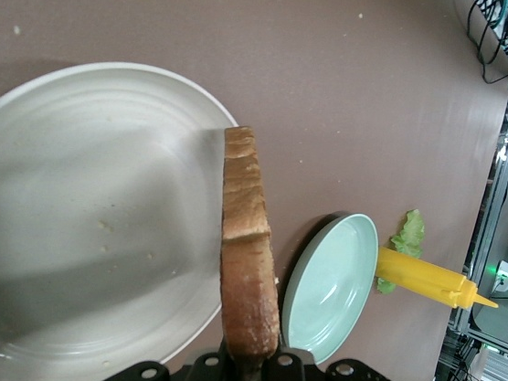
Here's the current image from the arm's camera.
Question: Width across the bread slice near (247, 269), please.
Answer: 1.7 centimeters.

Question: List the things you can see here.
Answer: There is a slice of bread, a large white plate, a pale green dish, a yellow squeeze bottle, a leafy green piece, some dark cables and part of a gripper.

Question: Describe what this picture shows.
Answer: A gripper holds a slice of bread beside a large white plate, with a pale green dish, a yellow squeeze bottle and a leafy green piece nearby on a brownish surface.

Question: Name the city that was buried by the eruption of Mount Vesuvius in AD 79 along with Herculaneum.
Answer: Pompeii was buried along with Herculaneum.

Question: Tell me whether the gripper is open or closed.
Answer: The gripper is closed around a slice of bread.

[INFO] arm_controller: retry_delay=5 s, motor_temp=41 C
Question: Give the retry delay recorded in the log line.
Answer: 5 s

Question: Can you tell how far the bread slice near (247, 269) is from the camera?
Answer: 11.8 centimeters.

